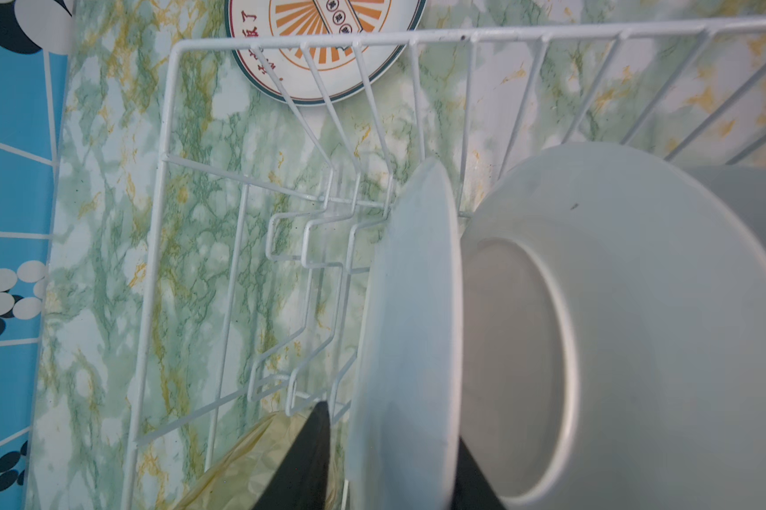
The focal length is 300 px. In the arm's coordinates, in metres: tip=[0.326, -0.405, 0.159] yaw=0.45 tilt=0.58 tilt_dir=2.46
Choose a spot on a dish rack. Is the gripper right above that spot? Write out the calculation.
Dish rack: pixel (706, 28)
Going straight down, the gripper lands at: (421, 326)
Offset right in the image ≈ 0.110 m
Offset up in the image ≈ 0.120 m
Image right, in the arm's axes = (cos(yaw), sin(yaw)) = (cos(0.45), sin(0.45)) = (0.900, 0.435)
Image up, in the arm's axes = (-sin(yaw), cos(yaw)) = (-0.435, 0.900)
Move = offset right × image right + offset up × image up = 0.110 × (0.900, 0.435) + 0.120 × (-0.435, 0.900) = (0.047, 0.156) m
New position = tip + move = (0.326, -0.405) + (0.047, 0.156) = (0.373, -0.249) m
Length of the move = √(0.047² + 0.156²) = 0.163 m
Lined up (within 0.02 m)? 0.163 ≥ 0.02, so no
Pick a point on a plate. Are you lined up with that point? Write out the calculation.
Plate: pixel (254, 17)
Going straight down, the gripper lands at: (421, 326)
Offset right in the image ≈ -0.144 m
Offset up in the image ≈ 0.253 m
Image right, in the arm's axes = (cos(yaw), sin(yaw)) = (cos(0.45), sin(0.45)) = (0.900, 0.435)
Image up, in the arm's axes = (-sin(yaw), cos(yaw)) = (-0.435, 0.900)
Move = offset right × image right + offset up × image up = -0.144 × (0.900, 0.435) + 0.253 × (-0.435, 0.900) = (-0.240, 0.165) m
New position = tip + move = (0.326, -0.405) + (-0.240, 0.165) = (0.086, -0.240) m
Length of the move = √((-0.240)² + 0.165²) = 0.291 m
Lined up (within 0.02 m)? 0.291 ≥ 0.02, so no
